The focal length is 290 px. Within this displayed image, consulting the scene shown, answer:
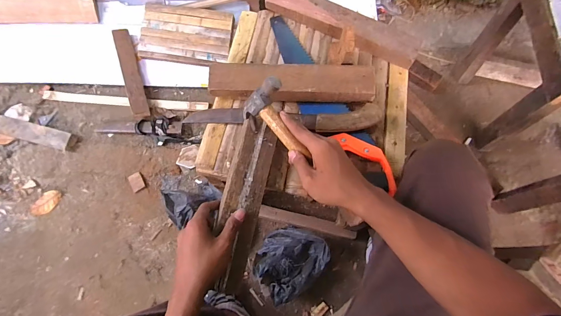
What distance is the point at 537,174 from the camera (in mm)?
1019

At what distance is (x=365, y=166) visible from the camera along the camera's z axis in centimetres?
52.1

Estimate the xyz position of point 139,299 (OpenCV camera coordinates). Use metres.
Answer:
(-0.417, 0.418, 0.851)

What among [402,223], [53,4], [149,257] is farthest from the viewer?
[53,4]

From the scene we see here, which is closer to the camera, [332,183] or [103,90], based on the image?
[332,183]

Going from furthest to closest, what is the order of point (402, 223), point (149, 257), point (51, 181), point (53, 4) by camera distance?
1. point (53, 4)
2. point (51, 181)
3. point (149, 257)
4. point (402, 223)

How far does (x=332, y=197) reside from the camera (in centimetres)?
37.9

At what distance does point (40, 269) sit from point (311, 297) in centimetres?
84.5

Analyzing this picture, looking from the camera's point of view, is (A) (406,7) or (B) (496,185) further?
(A) (406,7)

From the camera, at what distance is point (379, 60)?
0.592 meters

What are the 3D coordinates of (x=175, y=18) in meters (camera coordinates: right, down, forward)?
(-0.385, -0.510, 1.054)

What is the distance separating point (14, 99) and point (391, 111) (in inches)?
54.87

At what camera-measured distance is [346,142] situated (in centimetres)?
51.5

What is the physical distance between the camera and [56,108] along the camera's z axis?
3.631ft

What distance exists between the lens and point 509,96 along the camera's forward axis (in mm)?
1075

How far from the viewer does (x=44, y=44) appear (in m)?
1.153

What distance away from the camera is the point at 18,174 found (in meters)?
1.009

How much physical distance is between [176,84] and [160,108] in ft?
0.347

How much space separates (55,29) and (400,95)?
52.64 inches

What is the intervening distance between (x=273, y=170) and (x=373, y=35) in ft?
1.098

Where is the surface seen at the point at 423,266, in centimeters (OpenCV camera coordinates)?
(17.8, 13.5, 35.9)

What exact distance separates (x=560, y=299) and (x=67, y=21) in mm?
1675
